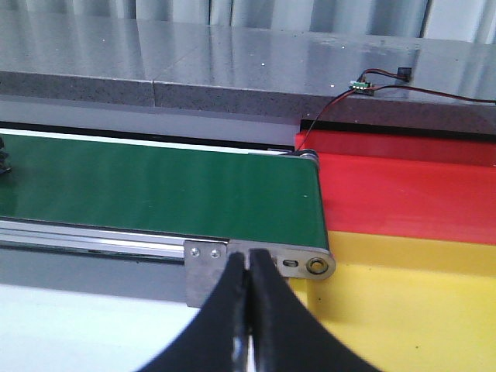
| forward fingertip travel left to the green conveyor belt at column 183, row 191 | 8.7 in |
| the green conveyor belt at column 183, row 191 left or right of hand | left |
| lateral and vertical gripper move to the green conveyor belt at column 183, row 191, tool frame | 2.4 in to the left, 2.5 in down |
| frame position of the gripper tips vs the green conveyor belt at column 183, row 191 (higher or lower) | lower |
